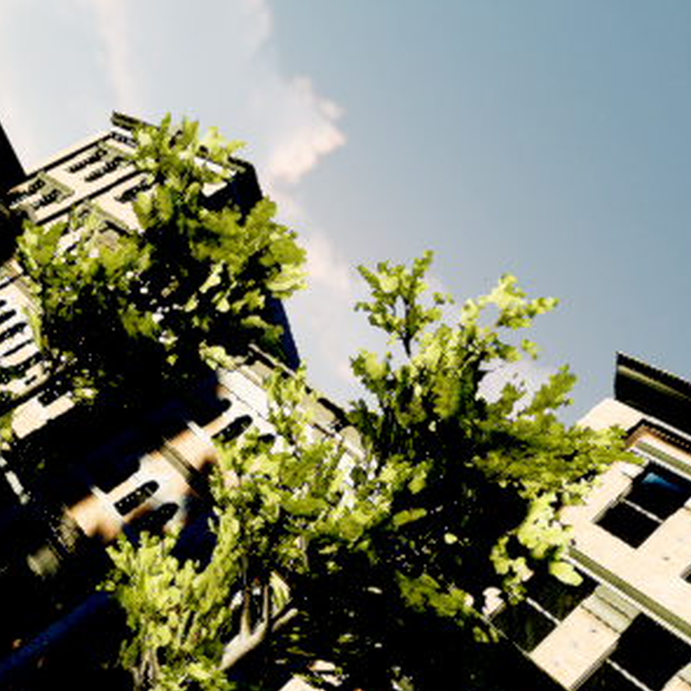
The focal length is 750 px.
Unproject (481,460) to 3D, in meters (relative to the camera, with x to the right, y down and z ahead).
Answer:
(1.80, 1.59, 10.37)

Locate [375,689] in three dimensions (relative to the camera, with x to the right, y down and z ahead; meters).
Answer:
(0.38, 4.75, 10.22)

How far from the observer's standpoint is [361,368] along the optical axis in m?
11.9

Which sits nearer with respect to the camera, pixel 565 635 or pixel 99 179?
pixel 565 635

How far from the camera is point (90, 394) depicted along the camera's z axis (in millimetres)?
17747

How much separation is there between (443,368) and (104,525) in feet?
32.5

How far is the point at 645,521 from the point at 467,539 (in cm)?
532

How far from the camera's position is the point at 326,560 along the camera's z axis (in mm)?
9584

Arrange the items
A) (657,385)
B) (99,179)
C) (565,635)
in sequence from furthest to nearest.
1. (99,179)
2. (657,385)
3. (565,635)

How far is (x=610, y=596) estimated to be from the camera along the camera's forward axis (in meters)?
13.6

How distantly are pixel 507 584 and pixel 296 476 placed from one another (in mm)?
2958

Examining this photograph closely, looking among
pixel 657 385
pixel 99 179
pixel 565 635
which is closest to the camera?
pixel 565 635

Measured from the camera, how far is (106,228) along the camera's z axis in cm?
2461

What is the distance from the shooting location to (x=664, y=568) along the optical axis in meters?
14.0

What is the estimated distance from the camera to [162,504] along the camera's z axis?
16687mm

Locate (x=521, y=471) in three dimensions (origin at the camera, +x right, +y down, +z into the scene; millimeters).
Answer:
(2306, 1722, 10271)

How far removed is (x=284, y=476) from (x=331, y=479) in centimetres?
290

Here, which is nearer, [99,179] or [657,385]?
[657,385]

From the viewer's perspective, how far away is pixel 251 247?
47.2ft

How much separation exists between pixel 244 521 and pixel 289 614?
1557mm

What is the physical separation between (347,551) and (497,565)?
1877 mm

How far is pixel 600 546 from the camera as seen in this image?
14.6 metres
